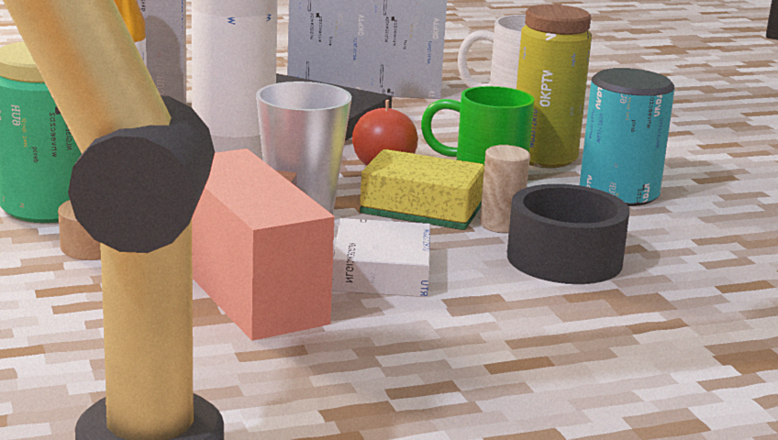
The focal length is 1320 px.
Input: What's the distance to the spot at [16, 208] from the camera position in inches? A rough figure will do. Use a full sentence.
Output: The picture puts the spot at [16, 208] at a depth of 43 inches.
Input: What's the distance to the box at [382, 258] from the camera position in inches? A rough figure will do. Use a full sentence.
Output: The picture puts the box at [382, 258] at a depth of 39 inches.
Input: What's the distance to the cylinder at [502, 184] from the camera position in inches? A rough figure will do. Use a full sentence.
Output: The picture puts the cylinder at [502, 184] at a depth of 43 inches.
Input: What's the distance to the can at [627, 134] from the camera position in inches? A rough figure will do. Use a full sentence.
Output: The picture puts the can at [627, 134] at a depth of 46 inches.
